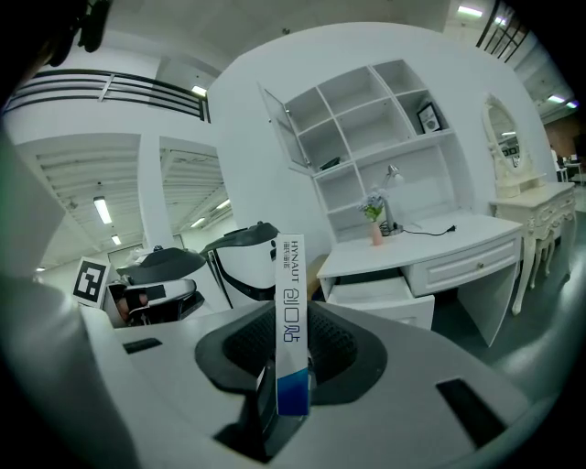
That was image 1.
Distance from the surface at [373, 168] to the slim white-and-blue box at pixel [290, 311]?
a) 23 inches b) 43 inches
b
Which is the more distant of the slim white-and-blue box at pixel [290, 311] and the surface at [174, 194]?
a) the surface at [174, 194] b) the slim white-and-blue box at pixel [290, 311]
a
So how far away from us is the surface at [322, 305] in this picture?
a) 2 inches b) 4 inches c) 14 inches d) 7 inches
b
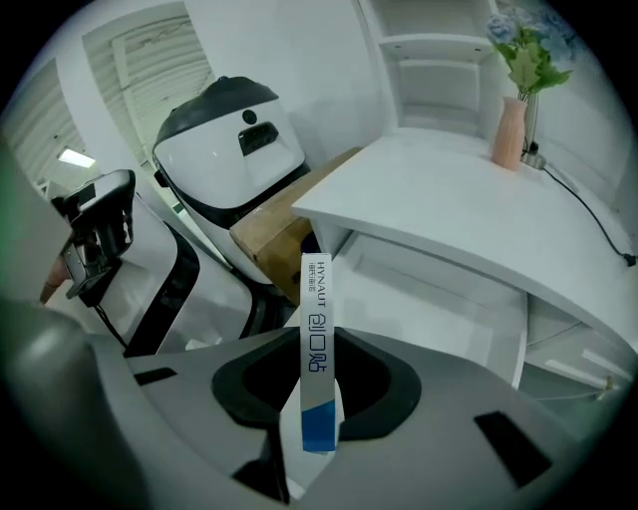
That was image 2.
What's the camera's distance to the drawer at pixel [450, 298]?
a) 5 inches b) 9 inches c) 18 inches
b
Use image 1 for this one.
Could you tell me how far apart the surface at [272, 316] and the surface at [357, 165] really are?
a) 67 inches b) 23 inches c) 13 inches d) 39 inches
d
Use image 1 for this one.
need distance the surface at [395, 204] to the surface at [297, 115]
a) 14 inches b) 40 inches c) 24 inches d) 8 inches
b
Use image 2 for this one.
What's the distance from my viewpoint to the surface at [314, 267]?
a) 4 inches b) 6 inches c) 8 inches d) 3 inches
a
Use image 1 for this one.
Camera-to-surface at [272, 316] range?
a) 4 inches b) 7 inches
a
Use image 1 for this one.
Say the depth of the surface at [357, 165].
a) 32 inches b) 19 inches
a
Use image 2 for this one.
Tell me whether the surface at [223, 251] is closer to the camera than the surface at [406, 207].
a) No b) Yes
a
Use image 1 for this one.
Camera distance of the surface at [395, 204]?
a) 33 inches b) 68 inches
a
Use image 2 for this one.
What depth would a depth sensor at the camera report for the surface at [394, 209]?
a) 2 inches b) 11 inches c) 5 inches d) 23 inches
c
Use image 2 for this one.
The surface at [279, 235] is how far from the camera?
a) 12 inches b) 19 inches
a
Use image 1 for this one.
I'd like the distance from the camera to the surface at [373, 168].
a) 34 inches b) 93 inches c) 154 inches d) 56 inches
a
